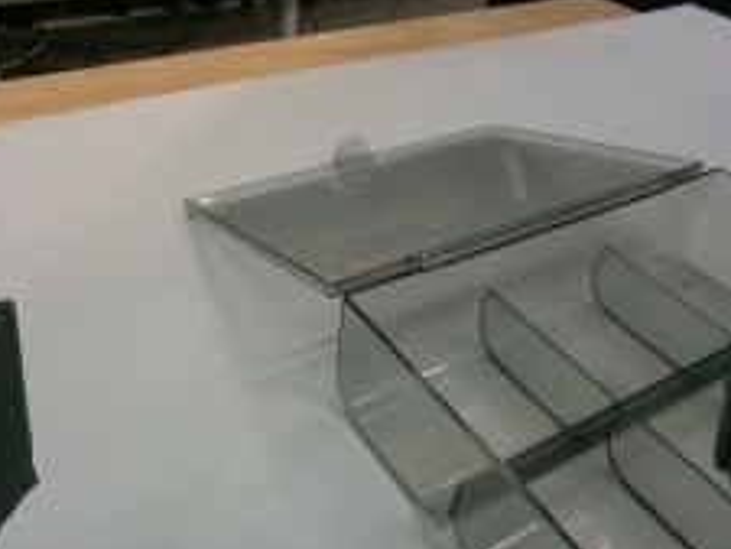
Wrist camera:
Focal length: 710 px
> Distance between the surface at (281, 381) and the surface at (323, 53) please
The segment joining the surface at (281, 381) and the surface at (323, 53) has a length of 13.4 inches.
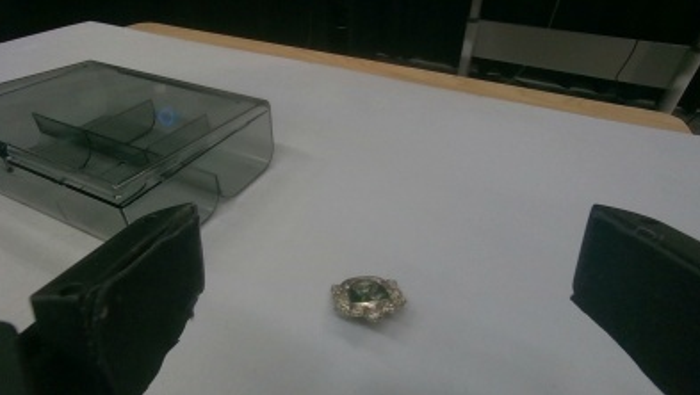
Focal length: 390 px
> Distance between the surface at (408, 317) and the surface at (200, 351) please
The segment joining the surface at (408, 317) and the surface at (200, 351) has a length of 3.8 inches.
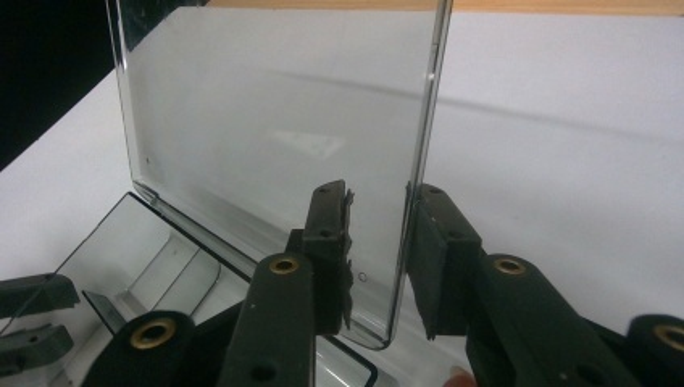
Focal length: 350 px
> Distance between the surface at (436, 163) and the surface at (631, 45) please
The segment joining the surface at (436, 163) and the surface at (631, 45) has a length of 4.9 inches.
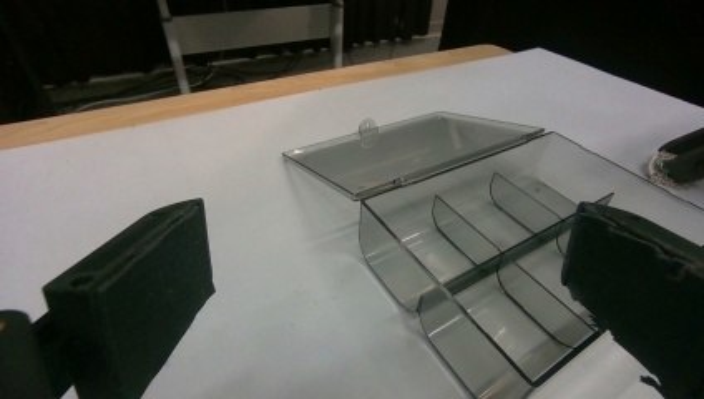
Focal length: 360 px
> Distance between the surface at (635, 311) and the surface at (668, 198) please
The segment joining the surface at (635, 311) and the surface at (668, 198) has a length of 8.4 inches.
